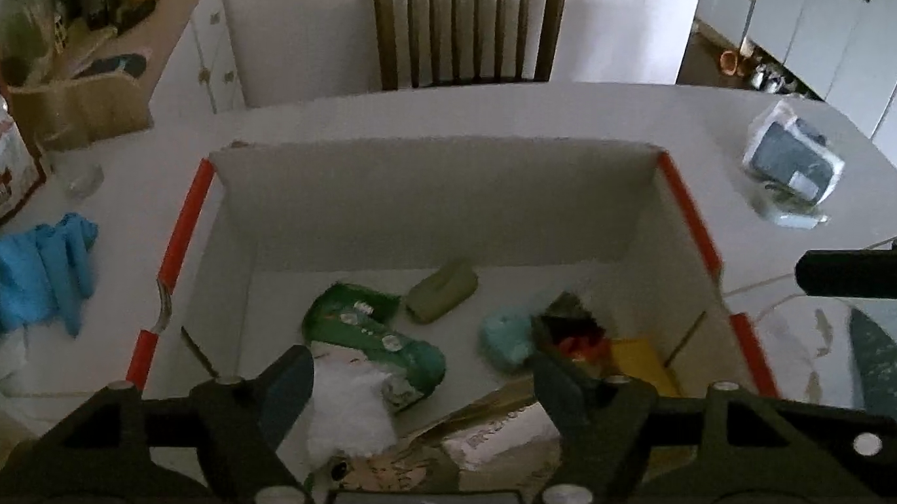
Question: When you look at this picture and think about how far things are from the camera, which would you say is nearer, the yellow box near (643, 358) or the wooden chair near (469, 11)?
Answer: The yellow box

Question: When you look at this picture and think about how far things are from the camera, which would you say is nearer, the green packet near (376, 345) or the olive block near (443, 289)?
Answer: The green packet

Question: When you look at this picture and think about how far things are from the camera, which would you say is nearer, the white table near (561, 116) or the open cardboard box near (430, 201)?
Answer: The open cardboard box

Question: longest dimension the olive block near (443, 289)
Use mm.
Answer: Roughly 53 mm

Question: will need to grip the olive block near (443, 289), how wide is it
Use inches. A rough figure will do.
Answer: Roughly 1 in

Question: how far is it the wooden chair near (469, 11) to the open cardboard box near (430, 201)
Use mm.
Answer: Roughly 878 mm

